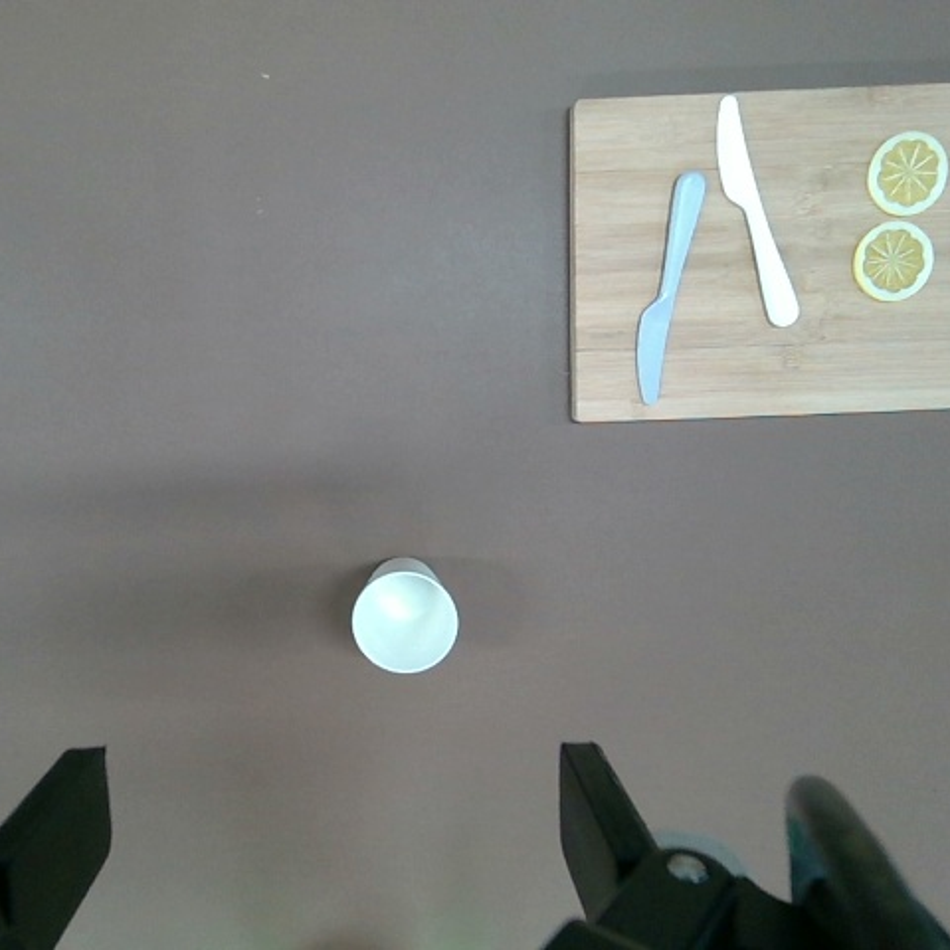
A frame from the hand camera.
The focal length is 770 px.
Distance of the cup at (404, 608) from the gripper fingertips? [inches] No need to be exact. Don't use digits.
sixteen inches
